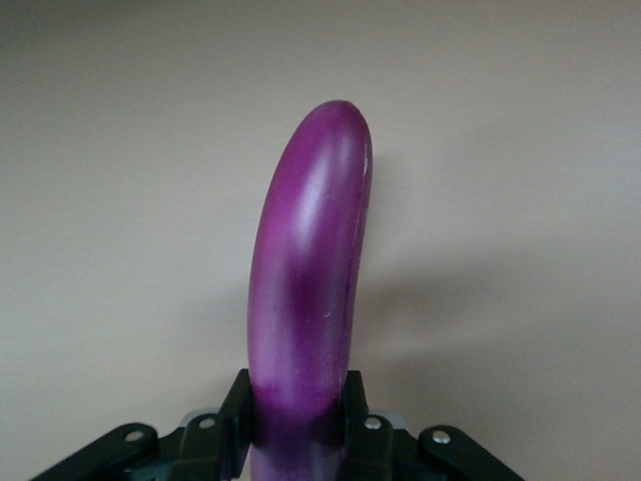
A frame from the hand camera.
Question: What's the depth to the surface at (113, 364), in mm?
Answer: 209 mm

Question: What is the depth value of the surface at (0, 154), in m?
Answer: 0.220 m

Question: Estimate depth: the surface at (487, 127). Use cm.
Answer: 20.6 cm

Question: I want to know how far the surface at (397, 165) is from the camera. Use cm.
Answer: 20.7 cm

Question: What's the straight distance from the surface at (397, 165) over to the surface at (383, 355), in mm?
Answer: 100 mm

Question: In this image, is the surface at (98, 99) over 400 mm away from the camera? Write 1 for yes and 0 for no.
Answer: 0

